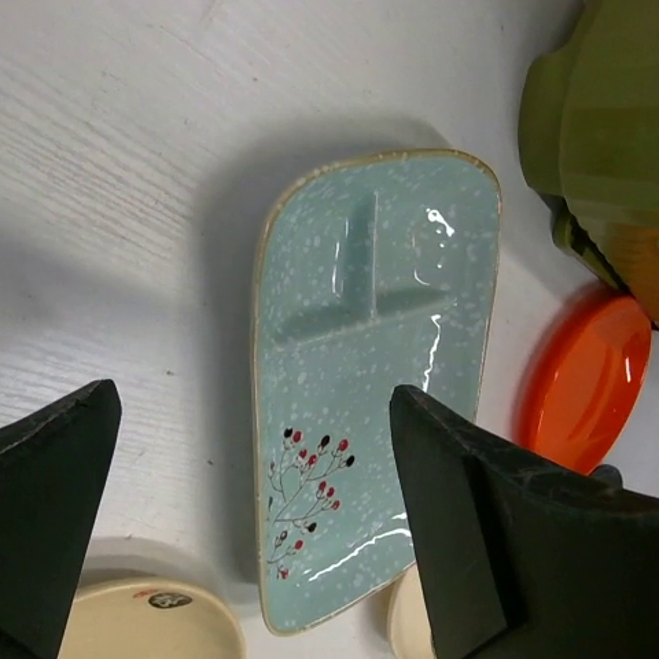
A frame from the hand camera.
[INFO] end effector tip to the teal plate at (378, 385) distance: 4.8 inches
